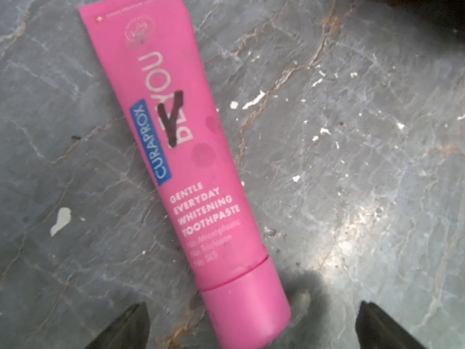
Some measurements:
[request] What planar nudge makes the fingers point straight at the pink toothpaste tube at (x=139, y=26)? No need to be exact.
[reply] Left: 5 centimetres, then up: 9 centimetres.
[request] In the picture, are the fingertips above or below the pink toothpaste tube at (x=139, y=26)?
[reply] Below.
